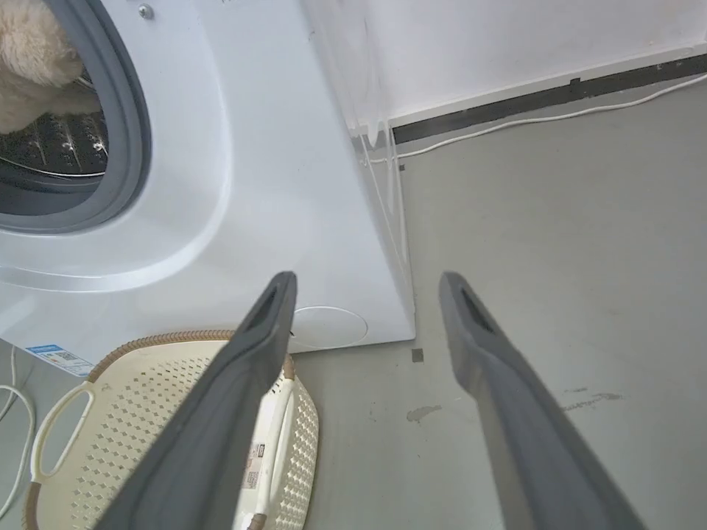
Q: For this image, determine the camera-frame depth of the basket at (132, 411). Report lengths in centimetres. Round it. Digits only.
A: 50
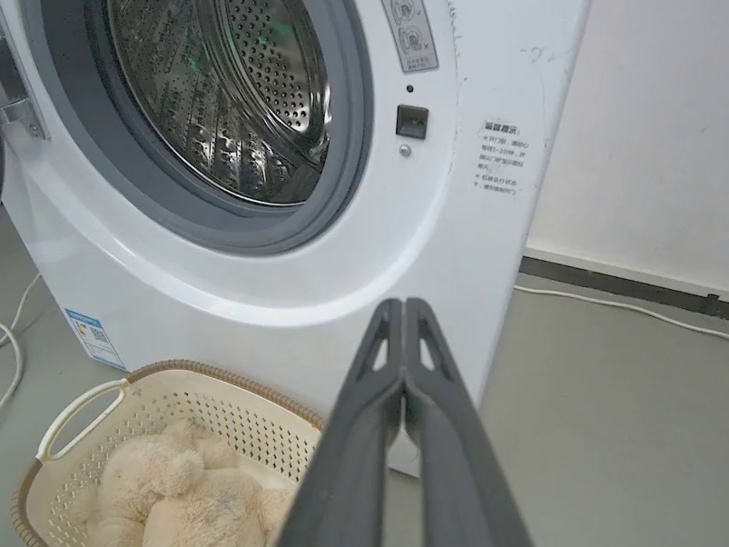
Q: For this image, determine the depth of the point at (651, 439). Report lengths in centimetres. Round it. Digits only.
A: 64
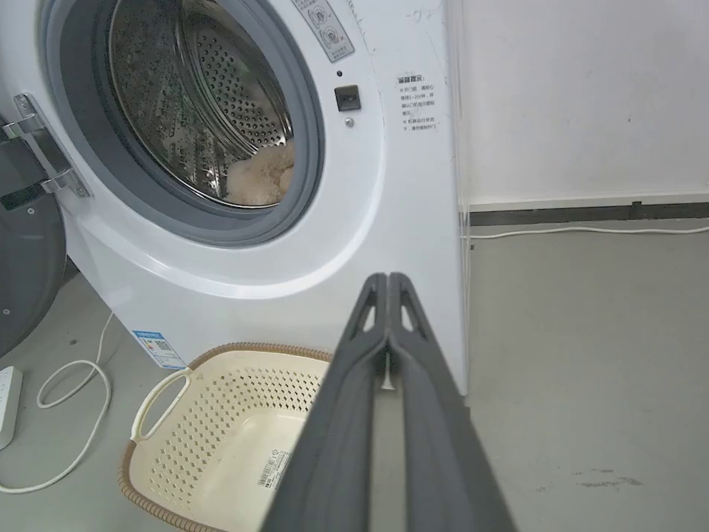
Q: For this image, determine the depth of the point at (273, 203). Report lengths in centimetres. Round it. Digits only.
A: 55
